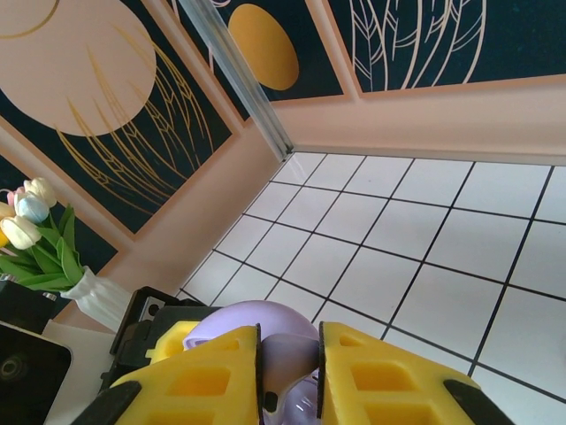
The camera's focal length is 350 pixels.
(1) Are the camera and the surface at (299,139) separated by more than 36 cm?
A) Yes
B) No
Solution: A
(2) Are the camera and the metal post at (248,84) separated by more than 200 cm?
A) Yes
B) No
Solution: B
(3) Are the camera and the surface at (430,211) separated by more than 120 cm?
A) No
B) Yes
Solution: A
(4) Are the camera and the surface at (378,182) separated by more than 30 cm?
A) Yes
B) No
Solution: A
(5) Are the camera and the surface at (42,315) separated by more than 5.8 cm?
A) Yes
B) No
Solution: A
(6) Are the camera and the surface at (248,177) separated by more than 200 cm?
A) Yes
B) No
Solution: B
